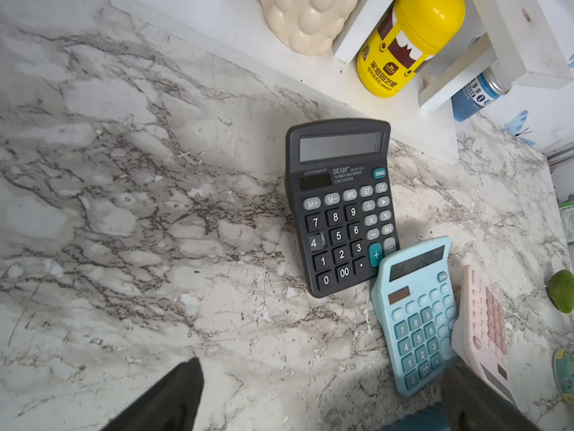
Does the black calculator at pixel x=338, y=190 lie left or right of the jaws?
=> right
Does the pink calculator at pixel x=478, y=334 lie left or right of the jaws?
=> right
Does the keys-up blue calculator at pixel x=414, y=303 lie left or right of the jaws?
=> right
Along the tool's pointing axis, how far past the tip is the keys-up blue calculator at pixel x=414, y=303 in inches? Number only.
=> 6.4
Would moving the gripper 4 inches in its pointing direction leave it still before the black calculator at pixel x=338, y=190? Return a boolean.
=> true
How far ahead of the fingertips is the pink calculator at pixel x=478, y=334, measured along the gripper's pointing direction in inches? Number only.
=> 6.2
